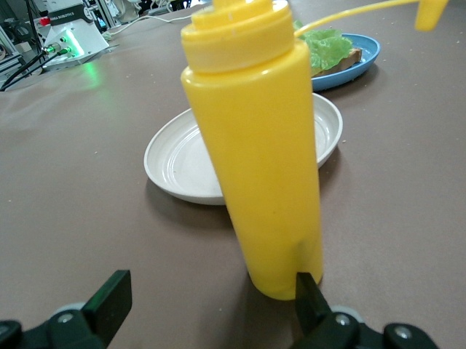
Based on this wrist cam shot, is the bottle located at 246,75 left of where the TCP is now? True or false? false
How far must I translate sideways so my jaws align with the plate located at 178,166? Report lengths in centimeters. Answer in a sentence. For the fingers to line up with the plate located at 178,166, the hand should shift 4.6cm left.
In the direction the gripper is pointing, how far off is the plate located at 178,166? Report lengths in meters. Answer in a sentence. The along-axis distance from the fingertips to the plate located at 178,166 works out to 0.134m.
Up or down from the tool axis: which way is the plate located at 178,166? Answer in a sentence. In the gripper's own frame, pointing straight at the plate located at 178,166 requires the gripper to move up.
